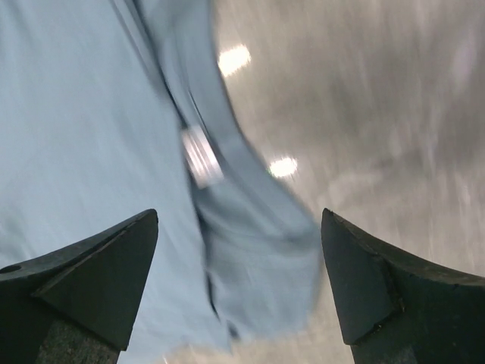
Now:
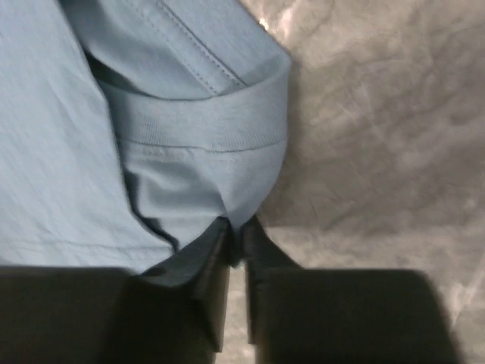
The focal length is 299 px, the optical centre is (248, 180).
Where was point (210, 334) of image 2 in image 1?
on the gripper
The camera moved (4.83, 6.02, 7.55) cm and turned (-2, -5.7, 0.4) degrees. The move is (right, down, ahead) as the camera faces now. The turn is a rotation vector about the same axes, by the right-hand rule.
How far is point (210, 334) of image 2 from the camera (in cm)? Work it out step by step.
Same point in image 1: it moves with the camera, so can't triangulate
Depth by eye ≈ 6.2 cm
